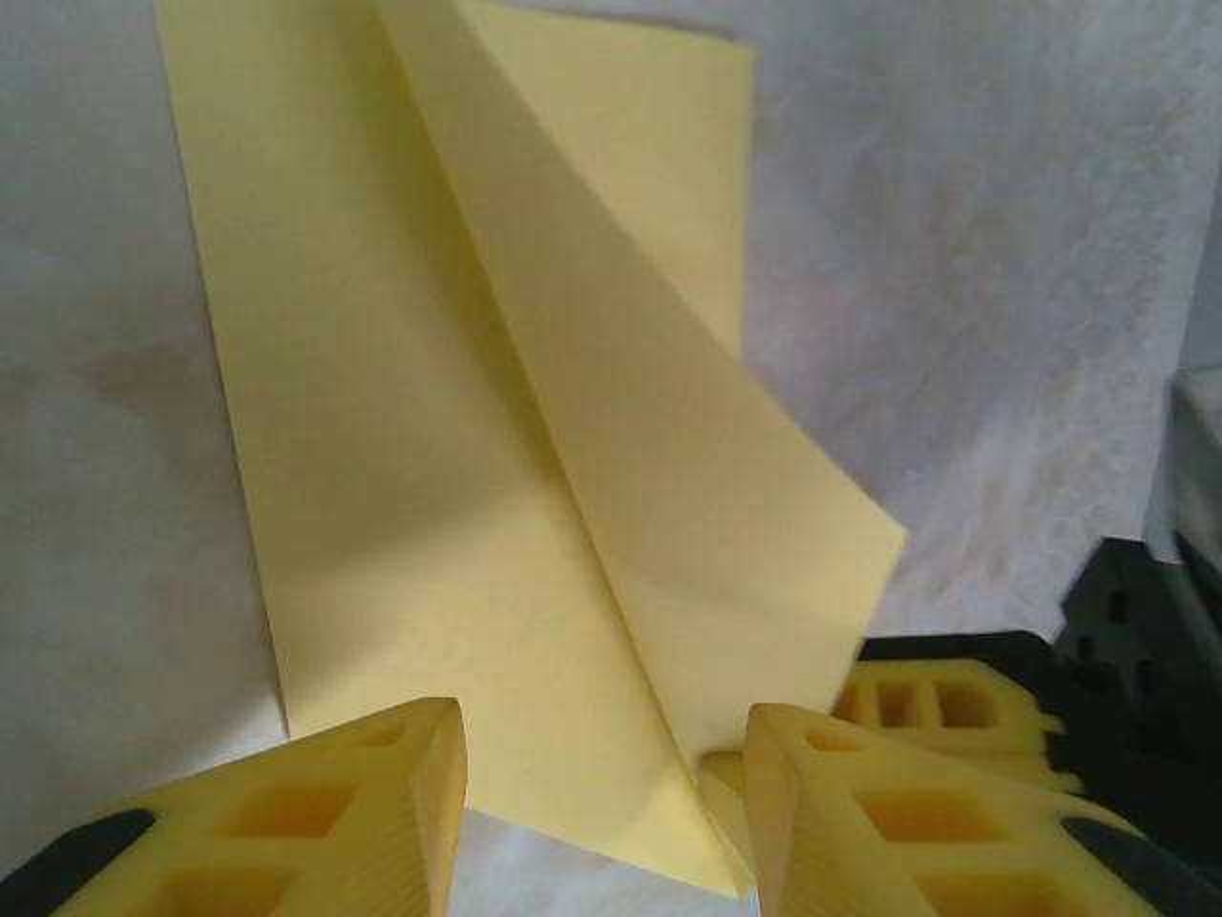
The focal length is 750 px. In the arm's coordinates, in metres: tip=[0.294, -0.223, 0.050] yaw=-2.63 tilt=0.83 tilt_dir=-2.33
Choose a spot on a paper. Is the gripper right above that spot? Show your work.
Paper: at (531, 501)
Where the gripper would land: (444, 648)
Error right in the picture ≈ 0.018 m
Error up in the picture ≈ 0.020 m
Picture right, in the arm's axes = (cos(yaw), sin(yaw)) = (cos(-2.63), sin(-2.63)) = (-0.872, -0.490)
Picture up, in the arm's axes = (-sin(yaw), cos(yaw)) = (0.490, -0.872)
Move = error right * picture right + error up * picture up = 0.018 * (-0.872, -0.490) + 0.020 * (0.490, -0.872) = (-0.006, -0.026) m
Goal = tip + move = (0.294, -0.223) + (-0.006, -0.026) = (0.288, -0.249) m
Distance to move = sqrt((-0.006)^2 + (-0.026)^2) = 0.027 m
Lined up (within 0.02 m)? 0.027 >= 0.02, so no
